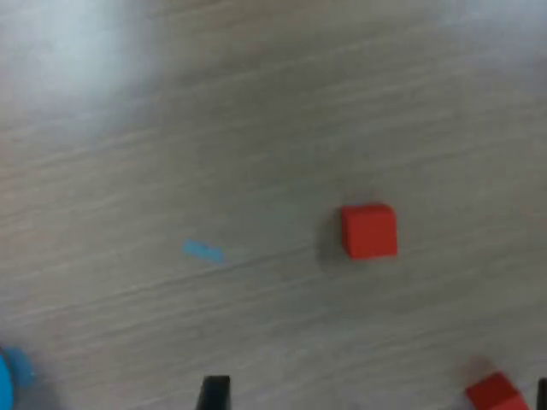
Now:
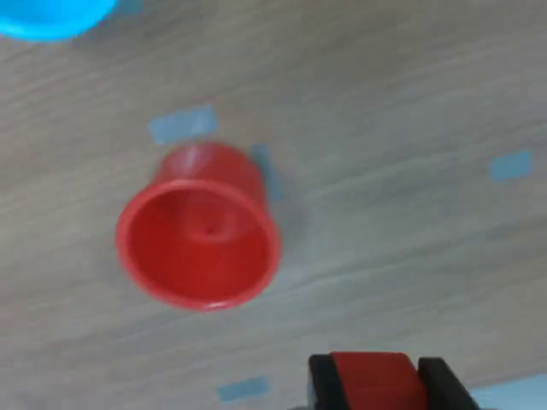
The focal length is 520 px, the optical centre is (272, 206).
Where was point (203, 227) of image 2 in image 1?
out of view
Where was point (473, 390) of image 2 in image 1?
out of view
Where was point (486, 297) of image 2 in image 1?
out of view
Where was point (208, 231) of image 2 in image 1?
out of view
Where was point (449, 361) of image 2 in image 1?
out of view
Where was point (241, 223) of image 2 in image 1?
out of view
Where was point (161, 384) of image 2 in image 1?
out of view
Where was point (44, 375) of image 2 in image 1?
out of view
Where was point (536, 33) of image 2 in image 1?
out of view
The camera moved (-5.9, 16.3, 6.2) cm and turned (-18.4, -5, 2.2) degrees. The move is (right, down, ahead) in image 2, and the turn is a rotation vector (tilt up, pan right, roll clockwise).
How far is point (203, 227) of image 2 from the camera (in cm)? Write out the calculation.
In image 1: out of view, so can't triangulate
Depth by eye: about 37.4 cm
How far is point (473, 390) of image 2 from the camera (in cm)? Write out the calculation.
In image 1: out of view, so can't triangulate
Depth by eye: about 47.1 cm
